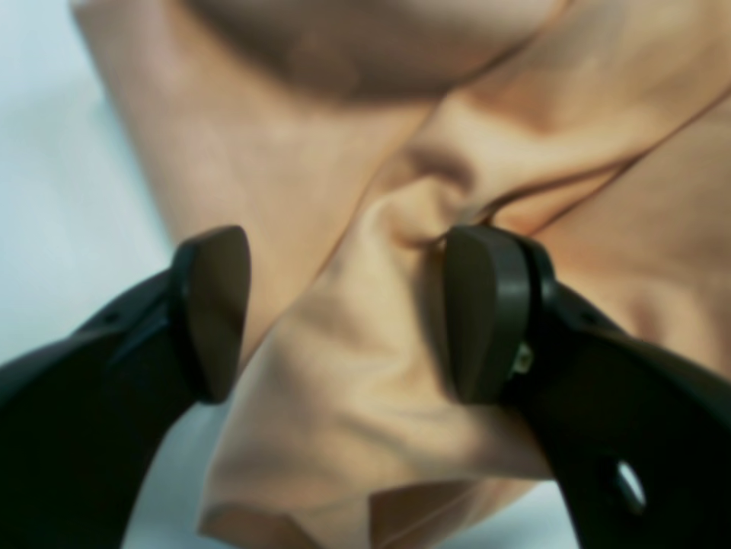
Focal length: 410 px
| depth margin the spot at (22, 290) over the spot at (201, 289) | 82mm |
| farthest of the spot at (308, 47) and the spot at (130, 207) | The spot at (130, 207) |
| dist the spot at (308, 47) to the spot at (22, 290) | 150mm |
